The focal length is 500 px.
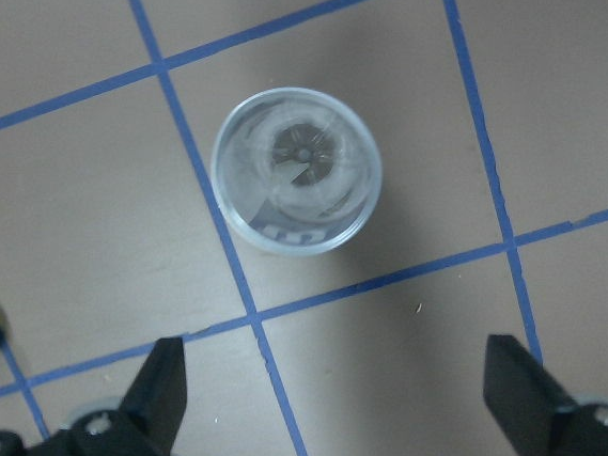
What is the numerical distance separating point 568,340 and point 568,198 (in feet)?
0.443

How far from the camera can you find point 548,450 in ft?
0.336

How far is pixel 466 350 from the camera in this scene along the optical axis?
1.547 ft

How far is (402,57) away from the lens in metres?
0.415

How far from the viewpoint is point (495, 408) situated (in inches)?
5.42

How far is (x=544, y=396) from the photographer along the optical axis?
110 mm

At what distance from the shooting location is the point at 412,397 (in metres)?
0.484

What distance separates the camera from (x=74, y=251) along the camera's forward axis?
45.7 centimetres

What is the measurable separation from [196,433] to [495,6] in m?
0.474

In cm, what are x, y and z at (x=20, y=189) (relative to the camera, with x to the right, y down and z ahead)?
(-25.4, -3.5, 44.4)

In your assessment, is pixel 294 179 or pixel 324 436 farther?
pixel 324 436

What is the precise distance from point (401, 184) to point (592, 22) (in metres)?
0.200

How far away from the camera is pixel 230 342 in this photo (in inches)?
18.67

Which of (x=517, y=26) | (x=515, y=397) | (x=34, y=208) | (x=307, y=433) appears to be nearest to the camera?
(x=515, y=397)

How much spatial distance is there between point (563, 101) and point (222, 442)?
445 mm

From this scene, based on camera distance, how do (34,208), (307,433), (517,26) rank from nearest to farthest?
(517,26) → (34,208) → (307,433)

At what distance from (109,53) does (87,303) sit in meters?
0.228

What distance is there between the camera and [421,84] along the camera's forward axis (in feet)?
1.376

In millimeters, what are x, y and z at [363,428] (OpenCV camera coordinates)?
(59, 197, 492)

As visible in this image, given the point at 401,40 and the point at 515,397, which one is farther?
the point at 401,40

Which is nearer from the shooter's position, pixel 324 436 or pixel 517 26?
pixel 517 26

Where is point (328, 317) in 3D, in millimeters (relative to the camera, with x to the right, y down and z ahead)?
(23, 84, 467)

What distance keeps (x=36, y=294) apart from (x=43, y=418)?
13.2 centimetres
